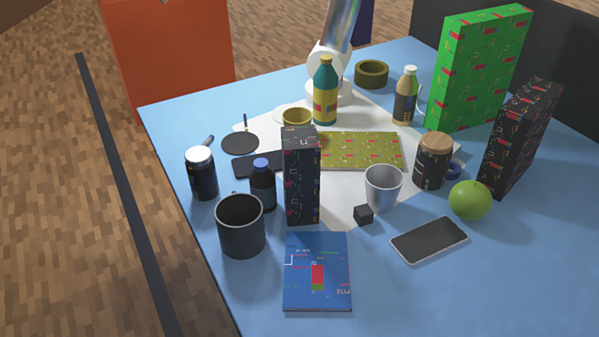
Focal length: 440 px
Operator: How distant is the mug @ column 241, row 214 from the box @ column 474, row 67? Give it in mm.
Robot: 641 millimeters
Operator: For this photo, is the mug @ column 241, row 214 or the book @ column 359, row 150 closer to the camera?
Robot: the mug
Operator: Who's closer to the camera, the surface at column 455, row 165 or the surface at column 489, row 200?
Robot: the surface at column 489, row 200
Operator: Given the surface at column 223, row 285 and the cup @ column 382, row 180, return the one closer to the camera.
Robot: the surface at column 223, row 285
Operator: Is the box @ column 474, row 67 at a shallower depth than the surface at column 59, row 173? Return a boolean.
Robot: true
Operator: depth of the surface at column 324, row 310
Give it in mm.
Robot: 769 millimeters
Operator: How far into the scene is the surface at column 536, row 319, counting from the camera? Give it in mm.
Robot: 752 millimeters
